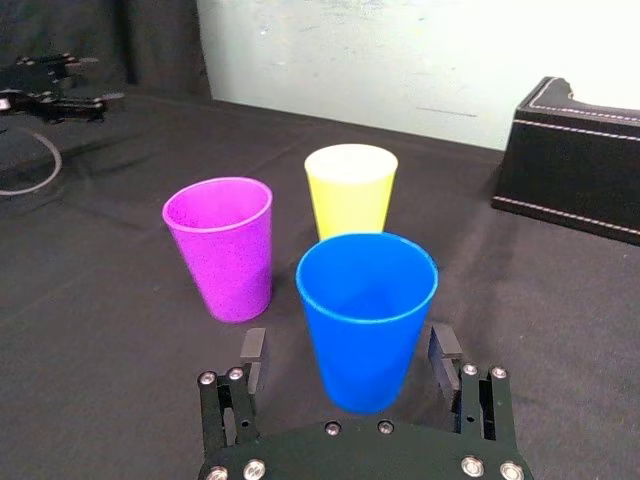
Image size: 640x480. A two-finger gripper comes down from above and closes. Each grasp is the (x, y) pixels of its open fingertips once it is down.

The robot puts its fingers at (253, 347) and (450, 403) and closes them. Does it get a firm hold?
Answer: No

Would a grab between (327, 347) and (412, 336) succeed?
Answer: No

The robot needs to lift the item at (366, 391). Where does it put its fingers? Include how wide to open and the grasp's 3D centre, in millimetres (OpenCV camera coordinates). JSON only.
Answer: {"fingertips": [[279, 310], [451, 321]], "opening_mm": 85, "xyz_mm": [20, 34, 195]}

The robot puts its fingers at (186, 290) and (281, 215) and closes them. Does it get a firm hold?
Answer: Yes

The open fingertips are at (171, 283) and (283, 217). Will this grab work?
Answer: Yes

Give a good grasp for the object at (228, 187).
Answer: [[157, 256], [292, 229]]

